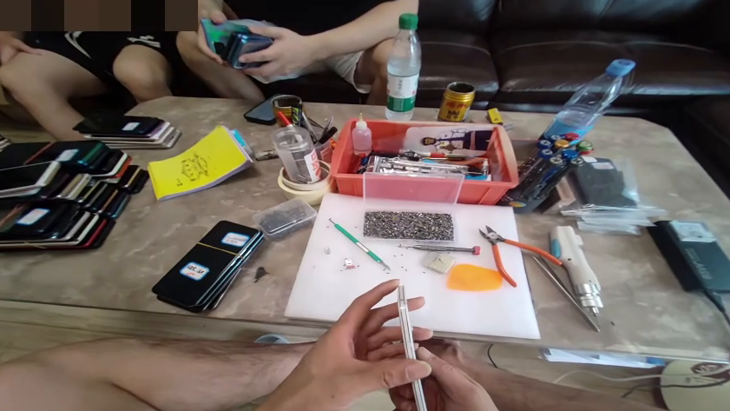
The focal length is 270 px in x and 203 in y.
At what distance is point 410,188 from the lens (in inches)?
17.69

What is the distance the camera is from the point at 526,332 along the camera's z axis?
1.004 feet

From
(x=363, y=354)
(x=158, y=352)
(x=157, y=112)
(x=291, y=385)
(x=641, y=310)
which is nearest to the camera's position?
(x=291, y=385)

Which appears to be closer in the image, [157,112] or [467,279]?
[467,279]

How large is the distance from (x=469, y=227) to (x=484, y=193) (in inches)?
3.13

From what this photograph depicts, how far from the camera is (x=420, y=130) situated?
54.5 centimetres

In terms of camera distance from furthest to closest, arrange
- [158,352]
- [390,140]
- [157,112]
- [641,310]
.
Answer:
[157,112] → [390,140] → [641,310] → [158,352]

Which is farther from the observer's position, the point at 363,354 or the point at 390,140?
the point at 390,140

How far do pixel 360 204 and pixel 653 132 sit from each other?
2.411 feet

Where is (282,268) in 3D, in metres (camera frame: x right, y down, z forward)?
(-0.126, 0.128, 0.403)

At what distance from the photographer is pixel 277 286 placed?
1.260 feet

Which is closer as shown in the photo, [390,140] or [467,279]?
[467,279]

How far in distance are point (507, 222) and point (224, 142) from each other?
55.5 centimetres

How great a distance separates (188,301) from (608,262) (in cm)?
62.5

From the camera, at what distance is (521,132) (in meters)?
0.64

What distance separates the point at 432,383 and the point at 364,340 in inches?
3.97

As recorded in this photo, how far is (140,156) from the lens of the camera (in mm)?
623

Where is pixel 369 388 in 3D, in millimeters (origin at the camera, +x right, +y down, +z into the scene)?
(3, 172, 166)

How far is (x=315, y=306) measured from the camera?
34.2cm

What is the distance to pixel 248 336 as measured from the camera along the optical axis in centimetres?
67.2

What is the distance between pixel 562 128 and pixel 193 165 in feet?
2.33

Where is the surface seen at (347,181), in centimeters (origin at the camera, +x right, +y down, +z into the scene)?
(-2.9, -5.0, 46.6)

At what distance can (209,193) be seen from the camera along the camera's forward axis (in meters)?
0.52
